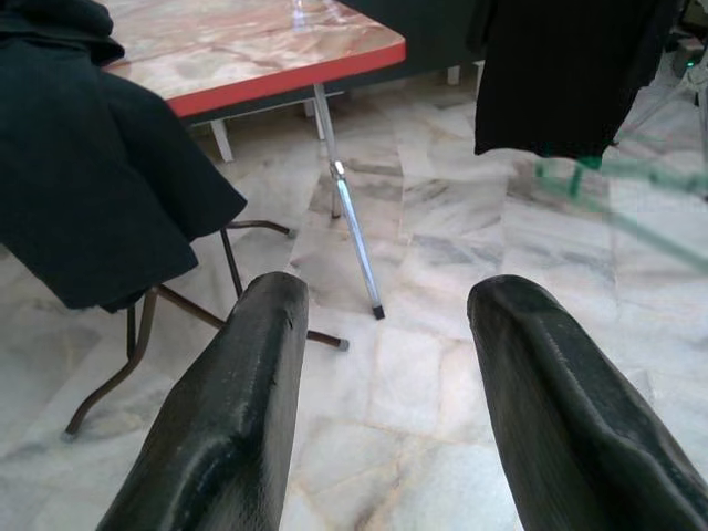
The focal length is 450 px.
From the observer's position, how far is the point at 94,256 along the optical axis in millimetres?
428

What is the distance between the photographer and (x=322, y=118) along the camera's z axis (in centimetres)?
97.7

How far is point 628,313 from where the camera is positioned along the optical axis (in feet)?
3.50

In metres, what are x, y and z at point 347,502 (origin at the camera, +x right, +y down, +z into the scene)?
(-0.019, 0.430, 0.820)

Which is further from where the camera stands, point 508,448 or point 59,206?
point 59,206

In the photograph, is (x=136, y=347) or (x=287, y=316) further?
(x=136, y=347)

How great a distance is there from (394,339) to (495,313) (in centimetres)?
100.2

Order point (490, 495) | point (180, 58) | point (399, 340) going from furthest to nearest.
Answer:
point (399, 340) → point (490, 495) → point (180, 58)

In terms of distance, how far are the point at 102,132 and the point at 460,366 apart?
83.4cm

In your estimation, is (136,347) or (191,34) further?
(136,347)

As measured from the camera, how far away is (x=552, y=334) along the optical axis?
7.1 centimetres

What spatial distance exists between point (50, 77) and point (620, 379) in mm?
472

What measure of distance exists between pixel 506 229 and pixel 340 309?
557 millimetres

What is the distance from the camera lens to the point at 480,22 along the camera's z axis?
1131 mm

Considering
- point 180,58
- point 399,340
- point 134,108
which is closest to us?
point 134,108

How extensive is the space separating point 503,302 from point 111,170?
1.341 feet

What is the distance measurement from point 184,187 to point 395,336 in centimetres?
73.1

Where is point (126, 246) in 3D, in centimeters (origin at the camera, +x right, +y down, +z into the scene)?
(-22.3, -2.0, 43.2)

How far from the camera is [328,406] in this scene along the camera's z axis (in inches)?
37.81

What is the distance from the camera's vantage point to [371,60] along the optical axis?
45.3 cm

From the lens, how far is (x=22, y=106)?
1.210 ft

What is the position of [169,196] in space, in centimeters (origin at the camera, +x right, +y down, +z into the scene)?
(-18.4, -6.9, 43.9)

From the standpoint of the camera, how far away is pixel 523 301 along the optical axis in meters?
0.08
